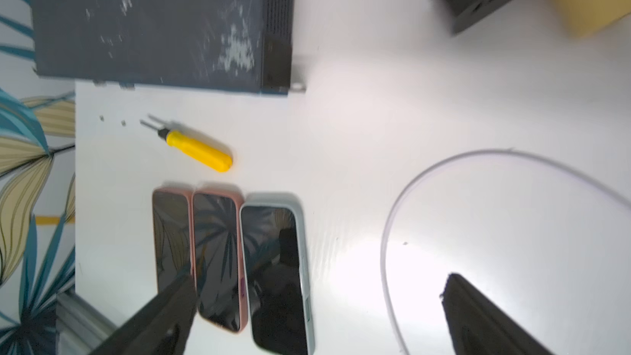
* **left/right shift for the yellow screwdriver:** Left: 0.130 m
* **the phone at column 271, row 214 left or right of hand:** Left
* **the yellow screwdriver distance to camera:** 0.292 m
* **sensor-to-phone at column 271, row 214 distance:** 0.262 m
